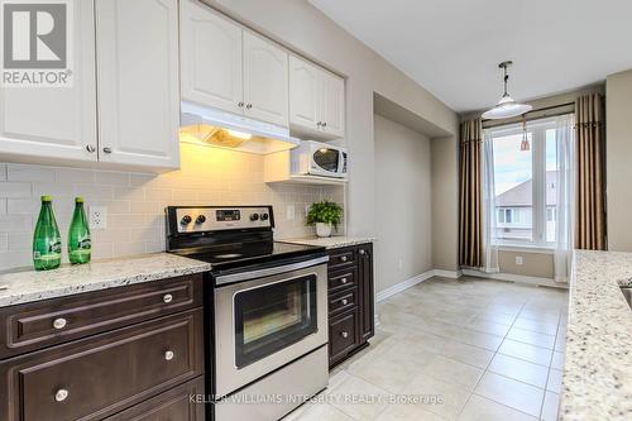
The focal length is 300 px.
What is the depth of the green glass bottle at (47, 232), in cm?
133.4
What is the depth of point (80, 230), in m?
1.451
